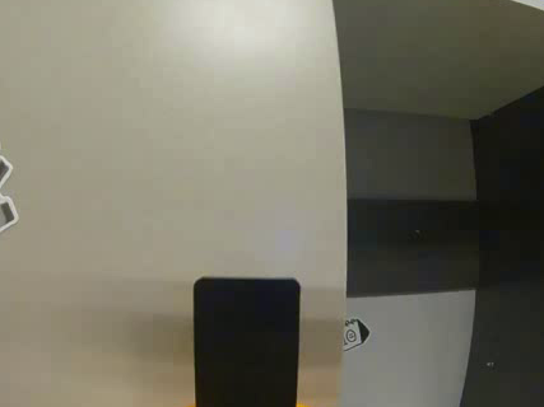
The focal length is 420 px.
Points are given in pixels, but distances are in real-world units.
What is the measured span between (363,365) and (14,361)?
1.321ft

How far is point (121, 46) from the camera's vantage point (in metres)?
0.143

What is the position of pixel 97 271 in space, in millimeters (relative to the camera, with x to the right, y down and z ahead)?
(-63, 27, 134)

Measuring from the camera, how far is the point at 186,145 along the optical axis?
14.1 centimetres

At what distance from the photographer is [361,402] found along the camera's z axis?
1.423 ft

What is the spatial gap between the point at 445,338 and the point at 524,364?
12.3cm

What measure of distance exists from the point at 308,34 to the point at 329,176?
0.216ft

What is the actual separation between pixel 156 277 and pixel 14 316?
6.3cm

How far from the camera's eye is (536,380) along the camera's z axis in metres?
0.306

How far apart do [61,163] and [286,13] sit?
4.37 inches

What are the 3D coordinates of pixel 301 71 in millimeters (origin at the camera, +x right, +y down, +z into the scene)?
(11, -57, 148)

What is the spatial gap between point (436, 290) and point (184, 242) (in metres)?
0.397

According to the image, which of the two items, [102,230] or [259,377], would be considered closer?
[259,377]

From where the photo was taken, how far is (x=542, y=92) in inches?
12.48

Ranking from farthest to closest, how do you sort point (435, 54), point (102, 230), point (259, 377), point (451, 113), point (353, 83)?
1. point (451, 113)
2. point (353, 83)
3. point (435, 54)
4. point (102, 230)
5. point (259, 377)

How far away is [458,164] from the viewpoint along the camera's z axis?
459mm

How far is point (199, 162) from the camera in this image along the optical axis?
0.141 m

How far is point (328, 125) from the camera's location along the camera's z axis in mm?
146

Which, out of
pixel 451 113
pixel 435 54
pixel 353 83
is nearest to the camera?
pixel 435 54

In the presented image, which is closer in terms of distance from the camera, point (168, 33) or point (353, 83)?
point (168, 33)

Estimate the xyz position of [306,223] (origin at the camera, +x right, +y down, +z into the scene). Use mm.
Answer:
(12, 8, 142)

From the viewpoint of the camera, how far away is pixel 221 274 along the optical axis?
5.43 inches

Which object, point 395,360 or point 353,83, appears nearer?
point 353,83
